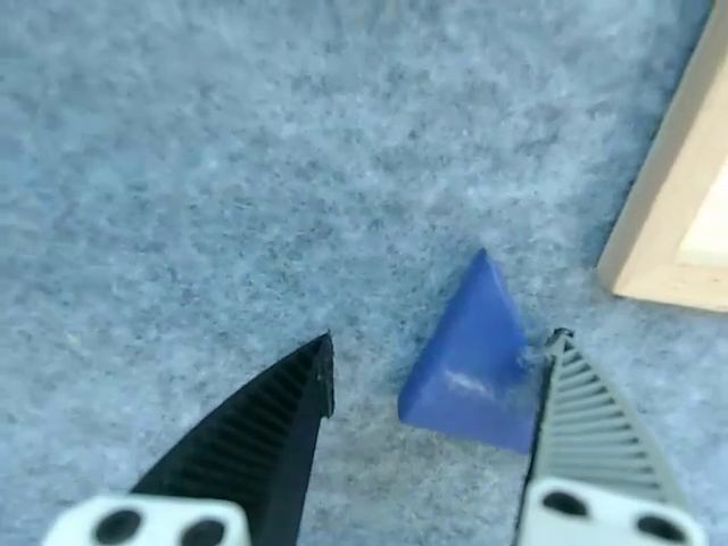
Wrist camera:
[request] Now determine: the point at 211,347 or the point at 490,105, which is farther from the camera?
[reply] The point at 211,347 lies farther out.
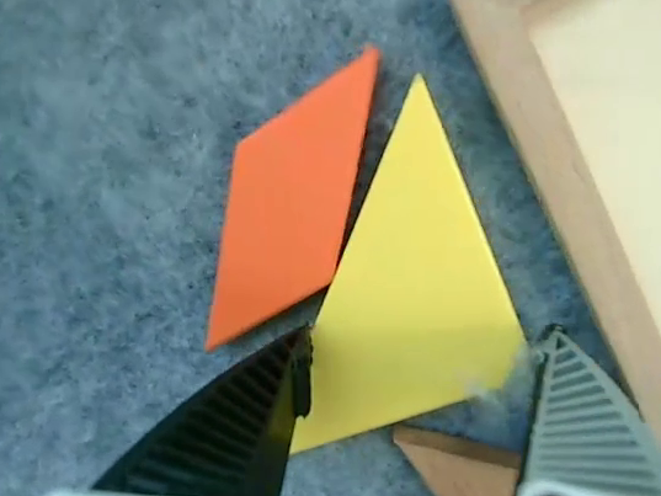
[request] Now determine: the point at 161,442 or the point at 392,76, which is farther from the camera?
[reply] The point at 392,76 lies farther out.
